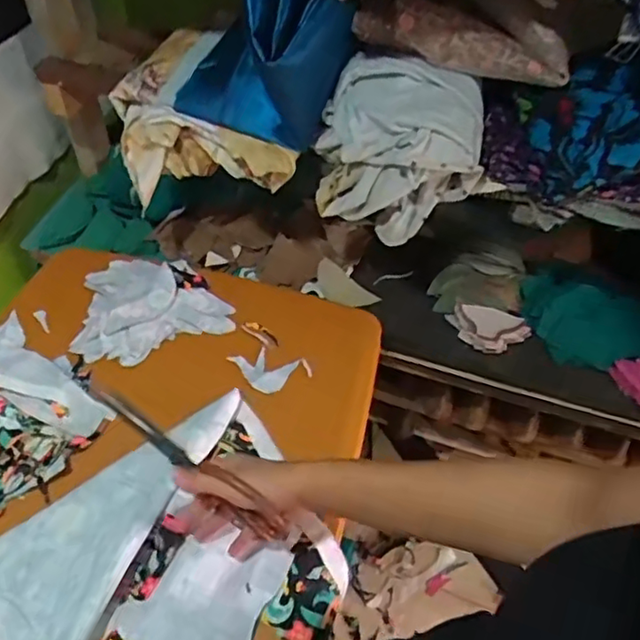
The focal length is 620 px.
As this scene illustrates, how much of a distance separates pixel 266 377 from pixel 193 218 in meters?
0.414

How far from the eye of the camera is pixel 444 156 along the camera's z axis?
697 mm

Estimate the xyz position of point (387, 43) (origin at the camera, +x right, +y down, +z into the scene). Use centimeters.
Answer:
(8.1, -33.2, 74.6)

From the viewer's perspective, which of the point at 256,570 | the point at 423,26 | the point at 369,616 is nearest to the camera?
the point at 256,570

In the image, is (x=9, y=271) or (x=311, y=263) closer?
(x=311, y=263)

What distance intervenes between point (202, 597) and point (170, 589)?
2.9cm

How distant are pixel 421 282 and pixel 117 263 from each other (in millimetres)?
450

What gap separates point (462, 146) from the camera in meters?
0.706

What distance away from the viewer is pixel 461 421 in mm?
1082

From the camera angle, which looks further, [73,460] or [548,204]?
[548,204]

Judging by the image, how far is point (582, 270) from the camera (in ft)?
3.254

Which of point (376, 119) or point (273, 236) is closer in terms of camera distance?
point (376, 119)

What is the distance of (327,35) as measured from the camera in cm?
66.2

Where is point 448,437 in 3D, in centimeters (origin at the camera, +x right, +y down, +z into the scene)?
(26.3, 24.1, 128.7)

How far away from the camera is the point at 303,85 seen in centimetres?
69.3

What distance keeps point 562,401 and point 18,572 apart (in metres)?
0.699

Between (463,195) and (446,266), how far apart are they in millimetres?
217

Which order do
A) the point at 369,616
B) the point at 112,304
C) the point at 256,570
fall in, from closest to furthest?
the point at 256,570
the point at 112,304
the point at 369,616

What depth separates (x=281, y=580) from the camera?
578 millimetres

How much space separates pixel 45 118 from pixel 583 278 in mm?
937

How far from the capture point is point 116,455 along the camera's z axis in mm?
650

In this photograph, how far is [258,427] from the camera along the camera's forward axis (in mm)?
695

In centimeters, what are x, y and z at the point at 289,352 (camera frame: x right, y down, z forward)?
(-3.8, 4.0, 76.6)
